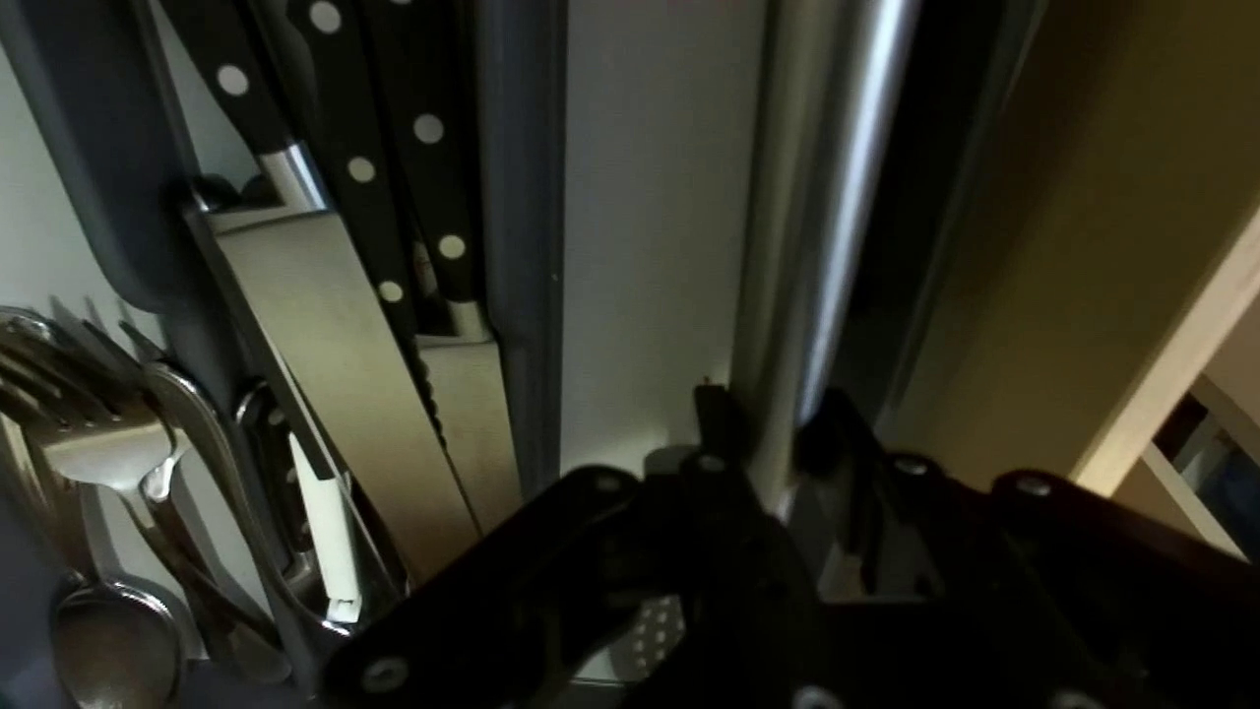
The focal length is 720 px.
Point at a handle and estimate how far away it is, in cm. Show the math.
Pixel: (217, 31)
Edge pixels: (207, 83), (264, 52)
Apparent size = √((264 - 207)² + (83 - 52)²) = 65 px
Physical size ≈ 1.6 cm
Depth = focal length · physical size / apparent size = 720 · 1.6 / 65 = 17.7 cm
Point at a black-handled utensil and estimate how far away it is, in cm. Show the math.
Pixel: (347, 149)
Edge pixels: (327, 181), (391, 166)
Apparent size = √((391 - 327)² + (181 - 166)²) = 66 px
Physical size ≈ 1.9 cm
Depth = focal length · physical size / apparent size = 720 · 1.9 / 66 = 20.7 cm
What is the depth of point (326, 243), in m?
0.212
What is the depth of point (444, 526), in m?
0.282
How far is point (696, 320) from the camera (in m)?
0.253
